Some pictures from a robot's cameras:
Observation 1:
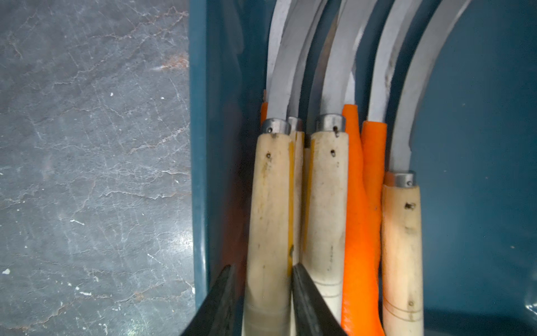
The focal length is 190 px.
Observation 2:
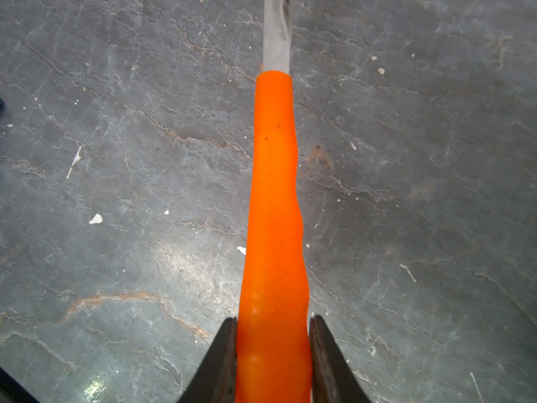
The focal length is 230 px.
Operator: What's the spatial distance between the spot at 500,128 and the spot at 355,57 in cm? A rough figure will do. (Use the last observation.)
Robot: 11
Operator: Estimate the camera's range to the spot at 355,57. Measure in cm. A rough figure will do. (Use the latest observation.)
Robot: 16
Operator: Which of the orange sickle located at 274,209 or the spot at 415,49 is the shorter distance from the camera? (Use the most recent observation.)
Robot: orange sickle located at 274,209
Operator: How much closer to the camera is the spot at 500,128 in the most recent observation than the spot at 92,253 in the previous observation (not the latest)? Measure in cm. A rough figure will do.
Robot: 4
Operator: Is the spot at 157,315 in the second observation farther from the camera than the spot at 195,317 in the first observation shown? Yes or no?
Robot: yes
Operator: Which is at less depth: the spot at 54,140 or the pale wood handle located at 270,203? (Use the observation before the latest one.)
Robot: pale wood handle located at 270,203
